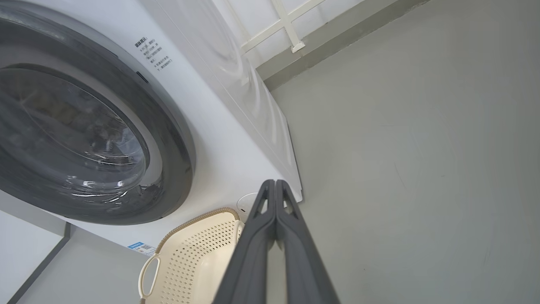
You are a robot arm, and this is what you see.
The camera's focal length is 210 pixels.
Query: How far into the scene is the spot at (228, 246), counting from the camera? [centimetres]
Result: 58.8 cm
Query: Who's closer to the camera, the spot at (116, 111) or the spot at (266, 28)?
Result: The spot at (116, 111)
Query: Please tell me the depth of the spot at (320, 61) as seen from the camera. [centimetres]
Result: 101.0 cm
